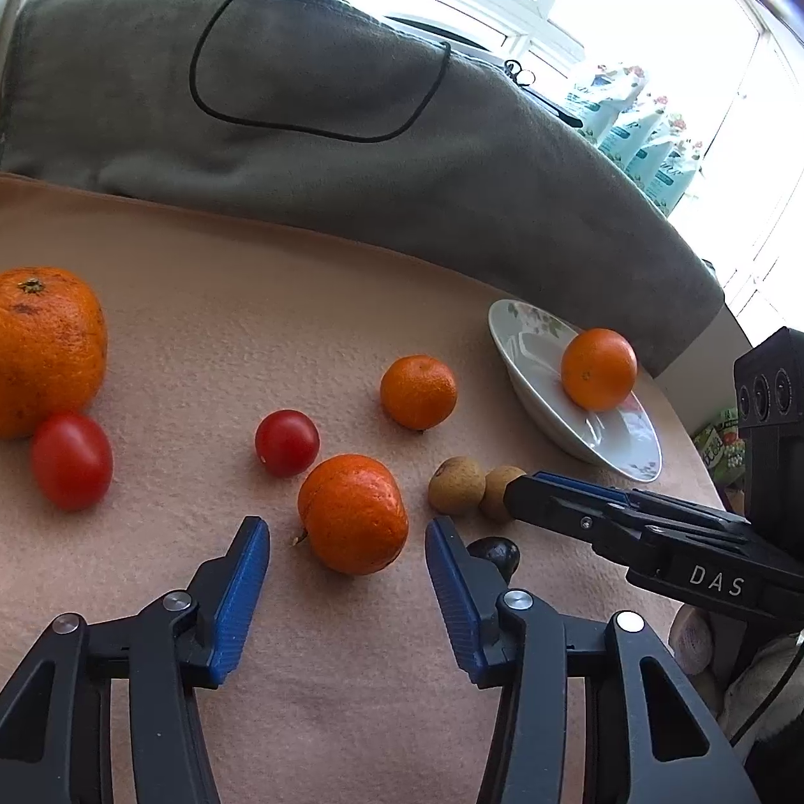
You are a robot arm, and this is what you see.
To wedge a folded napkin into the gap between the red tomato at x=286, y=436 and the big mandarin at x=598, y=361, which side of the red tomato at x=286, y=436 should it go against, from the camera's view: right or left?
right
Rotate the picture so its left edge becomes the top. Is the big mandarin at x=598, y=361 now below or above the large orange at x=353, y=517?
below
